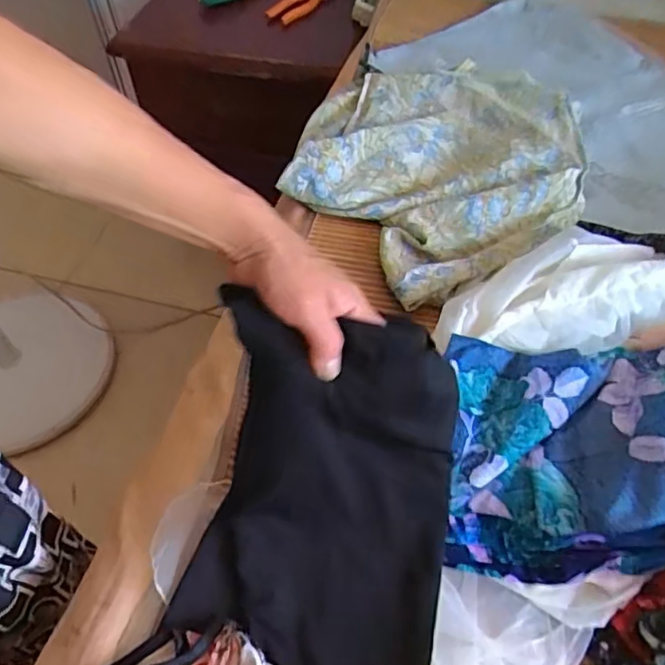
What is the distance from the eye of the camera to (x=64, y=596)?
22.68 inches

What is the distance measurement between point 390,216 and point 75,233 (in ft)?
2.787

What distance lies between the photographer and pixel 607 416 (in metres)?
0.519

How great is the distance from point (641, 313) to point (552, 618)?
0.289 metres

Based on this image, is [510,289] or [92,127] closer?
[92,127]

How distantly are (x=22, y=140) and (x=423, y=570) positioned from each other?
1.284ft

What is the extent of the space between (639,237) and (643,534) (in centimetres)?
31.8

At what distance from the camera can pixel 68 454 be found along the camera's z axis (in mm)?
1124

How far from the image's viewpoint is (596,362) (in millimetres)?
551

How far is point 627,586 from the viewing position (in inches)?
17.76

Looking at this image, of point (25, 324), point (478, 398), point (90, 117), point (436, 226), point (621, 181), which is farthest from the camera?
point (25, 324)

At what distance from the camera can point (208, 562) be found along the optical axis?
0.465 meters

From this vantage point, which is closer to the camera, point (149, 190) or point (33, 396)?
point (149, 190)

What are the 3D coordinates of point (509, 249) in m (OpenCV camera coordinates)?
(0.189, -0.089, 0.650)

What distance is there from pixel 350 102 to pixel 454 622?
65.5 cm

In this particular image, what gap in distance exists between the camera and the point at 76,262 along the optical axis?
4.326ft

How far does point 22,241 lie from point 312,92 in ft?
2.412

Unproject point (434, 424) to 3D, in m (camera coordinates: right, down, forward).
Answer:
(0.073, 0.065, 0.431)

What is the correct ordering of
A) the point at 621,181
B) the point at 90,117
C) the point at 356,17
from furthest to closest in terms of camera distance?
the point at 356,17, the point at 621,181, the point at 90,117

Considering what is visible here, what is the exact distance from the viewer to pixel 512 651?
443 millimetres

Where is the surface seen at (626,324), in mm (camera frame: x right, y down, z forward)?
(276, -7, 571)

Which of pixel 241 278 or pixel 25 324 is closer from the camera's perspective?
pixel 241 278

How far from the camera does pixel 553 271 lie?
0.585m
